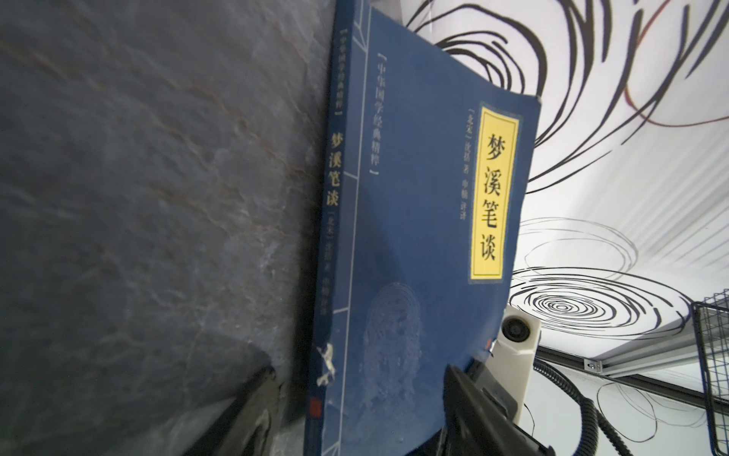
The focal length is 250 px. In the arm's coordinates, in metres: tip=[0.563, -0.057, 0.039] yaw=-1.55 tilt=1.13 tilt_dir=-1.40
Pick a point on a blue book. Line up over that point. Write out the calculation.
Blue book: pixel (431, 135)
Where the gripper would land: (343, 372)
Error right in the picture ≈ 0.069 m
Error up in the picture ≈ 0.081 m
Picture right, in the arm's axes = (cos(yaw), sin(yaw)) = (cos(-1.55), sin(-1.55)) = (0.021, -1.000)
Picture up, in the arm's axes = (-sin(yaw), cos(yaw)) = (1.000, 0.021)
Move = error right × picture right + error up × picture up = 0.069 × (0.021, -1.000) + 0.081 × (1.000, 0.021) = (0.082, -0.067) m
New position = tip + move = (0.563, -0.057) + (0.082, -0.067) = (0.645, -0.124) m
Distance to move = √(0.082² + (-0.067)²) = 0.106 m
Lined up before the move (within 0.02 m)? 0.106 ≥ 0.02, so no
